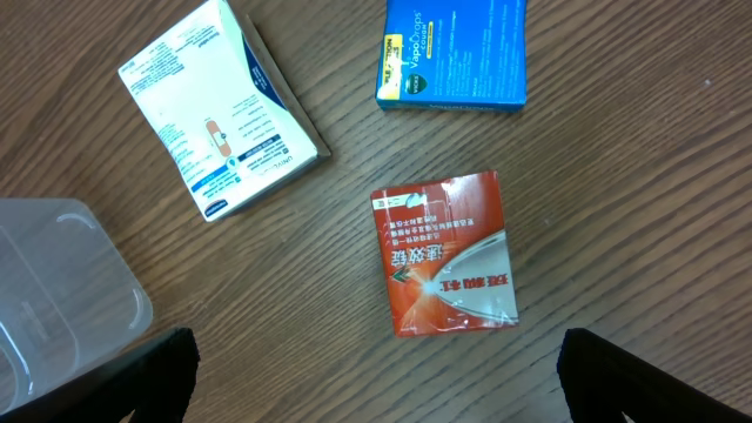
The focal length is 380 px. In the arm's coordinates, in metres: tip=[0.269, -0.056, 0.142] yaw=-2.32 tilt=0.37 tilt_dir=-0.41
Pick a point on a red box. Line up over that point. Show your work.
Red box: pixel (440, 217)
Spot straight below the gripper: (401, 255)
Error right in the picture ≈ 0.021 m
Error up in the picture ≈ 0.021 m
Picture right, in the arm's axes = (cos(yaw), sin(yaw)) = (cos(-2.32), sin(-2.32)) = (-0.681, -0.732)
Picture up, in the arm's axes = (-sin(yaw), cos(yaw)) = (0.732, -0.681)
Move = error right × picture right + error up × picture up = 0.021 × (-0.681, -0.732) + 0.021 × (0.732, -0.681) = (0.001, -0.030) m
Target = tip + move = (0.269, -0.056) + (0.001, -0.030) = (0.270, -0.086) m
Distance to move = √(0.001² + (-0.030)²) = 0.030 m
Lined up to begin with (within 0.02 m)? 0.030 ≥ 0.02, so no
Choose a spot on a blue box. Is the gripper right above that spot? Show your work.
Blue box: pixel (452, 52)
Spot straight below the gripper: (401, 255)
Error right in the picture ≈ 0.027 m
Error up in the picture ≈ 0.111 m
Picture right, in the arm's axes = (cos(yaw), sin(yaw)) = (cos(-2.32), sin(-2.32)) = (-0.681, -0.732)
Picture up, in the arm's axes = (-sin(yaw), cos(yaw)) = (0.732, -0.681)
Move = error right × picture right + error up × picture up = 0.027 × (-0.681, -0.732) + 0.111 × (0.732, -0.681) = (0.063, -0.095) m
Target = tip + move = (0.269, -0.056) + (0.063, -0.095) = (0.332, -0.151) m
Distance to move = √(0.063² + (-0.095)²) = 0.114 m
Lined up (within 0.02 m)? 0.114 ≥ 0.02, so no
